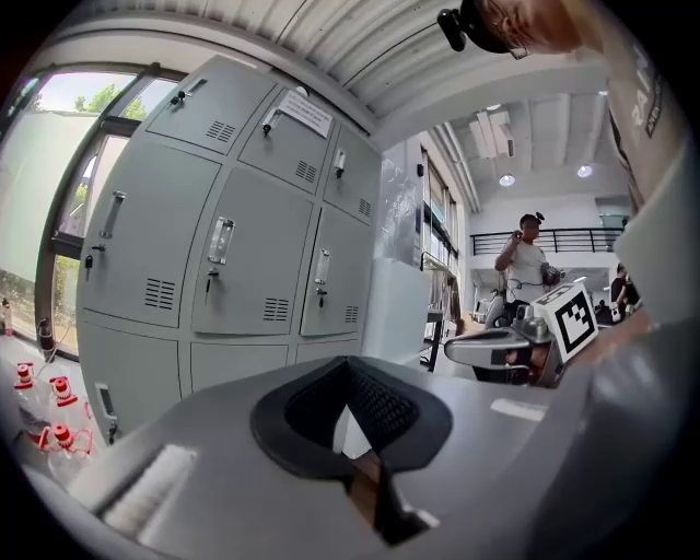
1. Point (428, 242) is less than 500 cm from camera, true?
yep
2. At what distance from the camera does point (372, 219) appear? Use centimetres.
69.9 cm
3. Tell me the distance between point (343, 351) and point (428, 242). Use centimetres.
319.6 cm
